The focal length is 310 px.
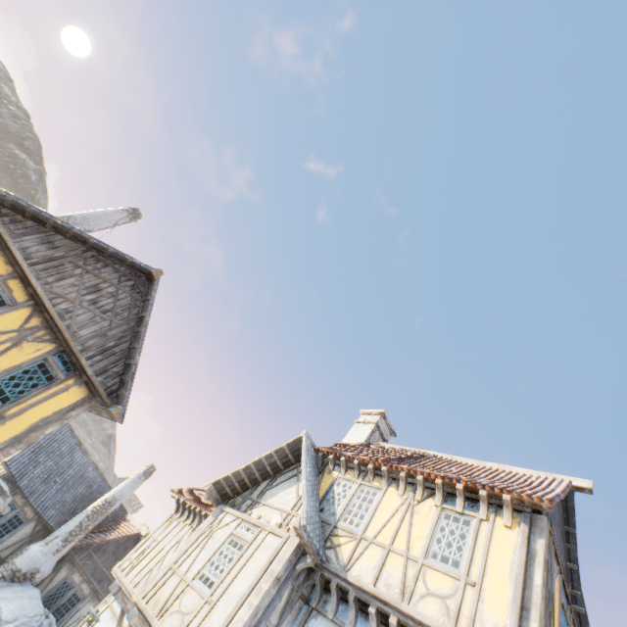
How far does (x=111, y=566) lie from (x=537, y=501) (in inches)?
858

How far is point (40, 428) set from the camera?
8.30 m

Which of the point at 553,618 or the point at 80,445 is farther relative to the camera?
the point at 80,445

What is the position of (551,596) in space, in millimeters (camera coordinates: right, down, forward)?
(4621, 5497, 6098)

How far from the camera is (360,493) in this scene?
9.11 metres

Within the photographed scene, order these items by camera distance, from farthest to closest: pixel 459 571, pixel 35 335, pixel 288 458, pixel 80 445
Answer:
pixel 80 445, pixel 288 458, pixel 35 335, pixel 459 571

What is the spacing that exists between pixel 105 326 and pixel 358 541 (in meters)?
9.22

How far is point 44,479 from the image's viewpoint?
16.7m

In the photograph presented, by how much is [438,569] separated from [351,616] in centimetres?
215

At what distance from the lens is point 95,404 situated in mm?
9297

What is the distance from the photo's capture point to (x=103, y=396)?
9.18m

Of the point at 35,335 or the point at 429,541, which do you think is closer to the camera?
the point at 429,541

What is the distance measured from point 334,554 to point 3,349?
32.2 feet

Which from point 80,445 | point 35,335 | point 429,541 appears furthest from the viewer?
point 80,445

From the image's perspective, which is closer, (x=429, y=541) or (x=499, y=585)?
(x=499, y=585)

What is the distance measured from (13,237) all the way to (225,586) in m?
10.3

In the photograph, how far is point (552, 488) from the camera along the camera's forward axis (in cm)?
807

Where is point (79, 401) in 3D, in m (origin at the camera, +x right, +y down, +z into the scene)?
(-6.70, 2.51, 8.98)

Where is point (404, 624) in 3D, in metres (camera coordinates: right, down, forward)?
(1.78, 6.10, 6.14)

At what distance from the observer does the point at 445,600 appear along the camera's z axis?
6047 mm

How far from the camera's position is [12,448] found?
7926 millimetres

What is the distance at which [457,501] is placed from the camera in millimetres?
7652

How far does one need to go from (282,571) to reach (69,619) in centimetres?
1757
